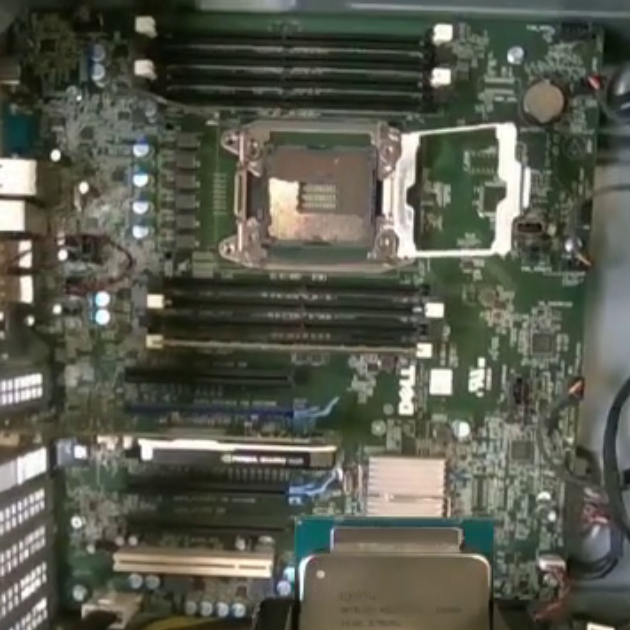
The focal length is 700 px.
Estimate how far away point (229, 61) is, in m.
0.356
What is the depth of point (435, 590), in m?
0.157
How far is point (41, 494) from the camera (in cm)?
37.4
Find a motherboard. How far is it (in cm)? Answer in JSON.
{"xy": [311, 254], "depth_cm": 36.9}
